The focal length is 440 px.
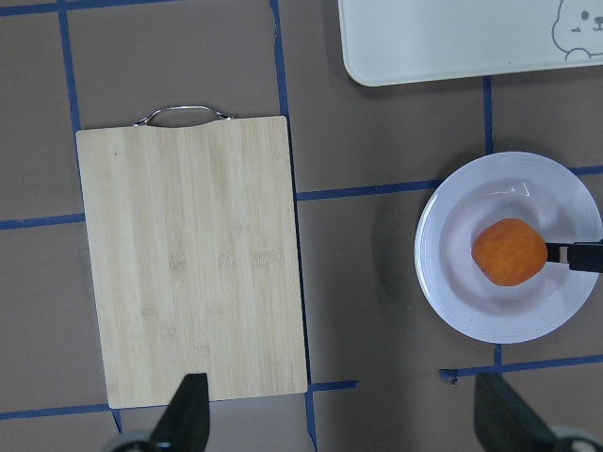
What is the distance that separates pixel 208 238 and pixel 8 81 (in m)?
0.290

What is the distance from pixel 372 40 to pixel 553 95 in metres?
0.226

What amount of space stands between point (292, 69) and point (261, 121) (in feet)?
0.233

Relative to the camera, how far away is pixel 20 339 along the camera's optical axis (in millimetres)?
528

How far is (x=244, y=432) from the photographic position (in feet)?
1.793

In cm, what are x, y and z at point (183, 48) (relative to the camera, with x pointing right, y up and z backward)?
(-13.8, 20.5, -50.0)

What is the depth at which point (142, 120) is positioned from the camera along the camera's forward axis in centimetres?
50.5

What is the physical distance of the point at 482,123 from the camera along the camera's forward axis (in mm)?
519

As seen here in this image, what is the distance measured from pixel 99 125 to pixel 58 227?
130 millimetres

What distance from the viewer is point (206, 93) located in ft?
1.660

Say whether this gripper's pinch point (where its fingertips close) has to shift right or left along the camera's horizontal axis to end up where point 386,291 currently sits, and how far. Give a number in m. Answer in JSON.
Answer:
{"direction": "right", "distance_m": 0.089}

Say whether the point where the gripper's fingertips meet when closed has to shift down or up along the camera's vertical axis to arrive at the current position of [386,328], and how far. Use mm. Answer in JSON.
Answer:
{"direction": "down", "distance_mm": 67}

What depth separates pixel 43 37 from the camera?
0.495m

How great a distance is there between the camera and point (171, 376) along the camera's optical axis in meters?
0.530

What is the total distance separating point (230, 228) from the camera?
1.690ft

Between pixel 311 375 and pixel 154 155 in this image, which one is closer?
pixel 154 155

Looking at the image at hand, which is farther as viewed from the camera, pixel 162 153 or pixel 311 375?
pixel 311 375

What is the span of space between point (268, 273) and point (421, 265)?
179 millimetres

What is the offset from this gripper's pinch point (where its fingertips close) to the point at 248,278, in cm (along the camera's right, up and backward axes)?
(-7.9, -0.3, -36.1)

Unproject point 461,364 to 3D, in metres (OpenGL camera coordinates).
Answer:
(0.197, -0.172, -0.548)

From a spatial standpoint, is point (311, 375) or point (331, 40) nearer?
point (331, 40)

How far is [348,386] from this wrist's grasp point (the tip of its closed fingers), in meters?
0.412

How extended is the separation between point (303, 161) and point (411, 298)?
0.213 meters

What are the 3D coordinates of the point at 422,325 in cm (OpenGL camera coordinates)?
(14.7, -12.1, -54.1)

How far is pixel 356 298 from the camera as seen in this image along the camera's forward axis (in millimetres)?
535
